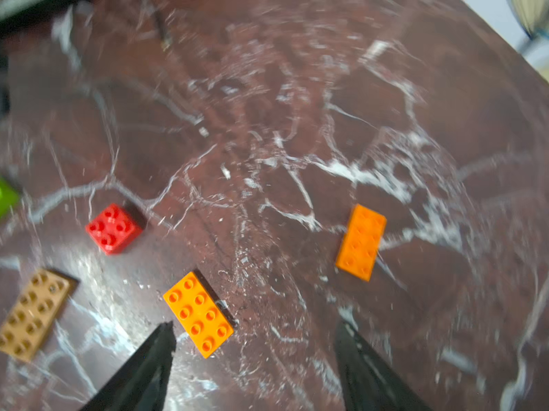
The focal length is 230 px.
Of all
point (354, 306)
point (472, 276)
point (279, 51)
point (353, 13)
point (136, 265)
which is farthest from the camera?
point (353, 13)

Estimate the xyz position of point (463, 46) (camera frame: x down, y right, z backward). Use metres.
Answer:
(-0.197, 0.248, -0.328)

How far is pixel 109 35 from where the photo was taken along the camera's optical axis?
0.261m

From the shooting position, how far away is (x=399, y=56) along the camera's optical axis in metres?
0.311

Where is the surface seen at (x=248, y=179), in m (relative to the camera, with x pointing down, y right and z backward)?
(-0.026, -0.030, -0.250)

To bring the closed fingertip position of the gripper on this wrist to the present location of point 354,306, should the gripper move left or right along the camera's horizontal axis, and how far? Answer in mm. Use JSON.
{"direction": "right", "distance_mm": 86}

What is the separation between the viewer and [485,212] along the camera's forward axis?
0.280 metres

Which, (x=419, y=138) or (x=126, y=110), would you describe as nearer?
(x=126, y=110)

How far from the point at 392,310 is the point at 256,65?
0.295 metres

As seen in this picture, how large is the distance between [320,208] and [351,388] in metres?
0.179

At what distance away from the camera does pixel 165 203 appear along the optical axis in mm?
232

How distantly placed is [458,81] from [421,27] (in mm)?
84

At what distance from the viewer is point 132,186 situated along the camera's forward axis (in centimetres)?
23.1

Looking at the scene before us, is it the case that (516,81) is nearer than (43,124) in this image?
No

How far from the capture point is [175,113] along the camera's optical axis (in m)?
0.253

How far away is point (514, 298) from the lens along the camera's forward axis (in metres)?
0.264

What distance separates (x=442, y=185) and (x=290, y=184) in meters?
0.174

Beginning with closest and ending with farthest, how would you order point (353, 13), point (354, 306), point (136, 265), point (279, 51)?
1. point (136, 265)
2. point (354, 306)
3. point (279, 51)
4. point (353, 13)

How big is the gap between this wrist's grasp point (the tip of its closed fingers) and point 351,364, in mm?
37

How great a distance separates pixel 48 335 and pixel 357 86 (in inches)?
16.01

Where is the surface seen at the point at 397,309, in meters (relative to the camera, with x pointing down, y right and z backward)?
(0.096, 0.120, -0.244)

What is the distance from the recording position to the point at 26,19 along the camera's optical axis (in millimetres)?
249

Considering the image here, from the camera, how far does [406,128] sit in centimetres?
28.9

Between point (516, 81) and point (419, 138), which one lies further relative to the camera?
point (516, 81)

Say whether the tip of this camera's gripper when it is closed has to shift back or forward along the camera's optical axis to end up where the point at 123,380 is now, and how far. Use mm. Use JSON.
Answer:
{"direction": "back", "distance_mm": 34}

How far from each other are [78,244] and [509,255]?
17.63 inches

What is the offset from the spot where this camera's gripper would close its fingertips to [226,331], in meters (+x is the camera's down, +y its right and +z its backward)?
(0.056, -0.035, -0.111)
